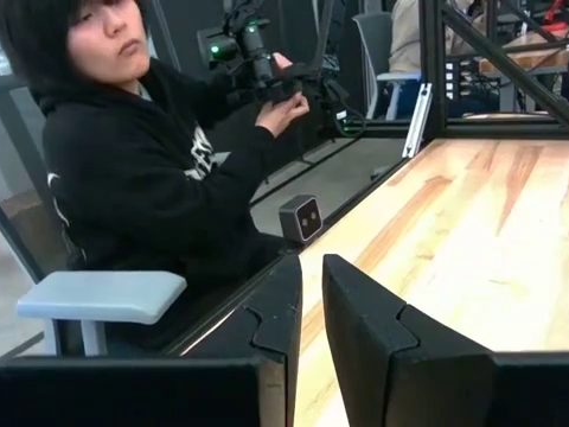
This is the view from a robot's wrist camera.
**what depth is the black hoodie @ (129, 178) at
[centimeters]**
50.7

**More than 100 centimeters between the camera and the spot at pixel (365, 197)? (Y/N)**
N

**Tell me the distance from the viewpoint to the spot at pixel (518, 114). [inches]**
28.9

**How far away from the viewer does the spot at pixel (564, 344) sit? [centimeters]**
28.0

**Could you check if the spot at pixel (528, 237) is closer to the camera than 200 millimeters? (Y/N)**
N

